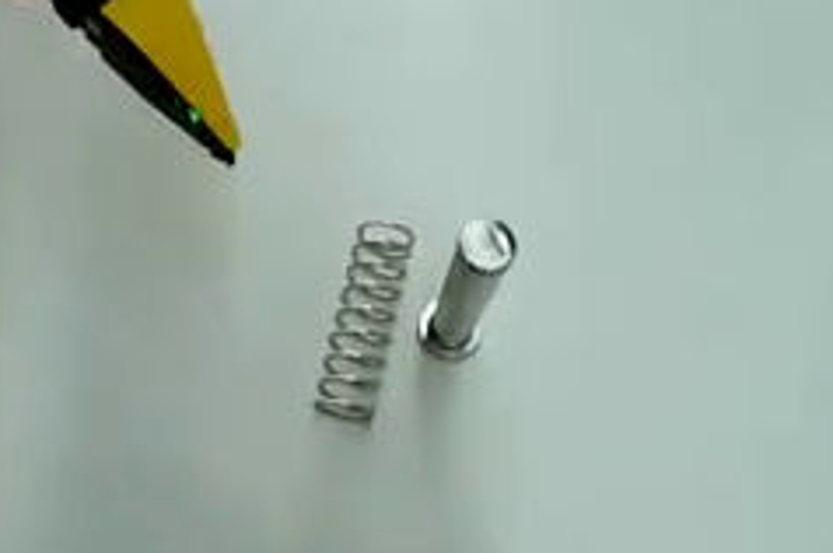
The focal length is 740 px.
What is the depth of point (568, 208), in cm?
21.5
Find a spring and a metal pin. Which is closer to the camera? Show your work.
Spring: at (365, 327), depth: about 19.5 cm
Metal pin: at (481, 264), depth: about 14.2 cm
Compare the depths: 14.2 < 19.5
Closer to the camera: metal pin
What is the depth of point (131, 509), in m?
0.169
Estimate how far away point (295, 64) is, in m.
0.227
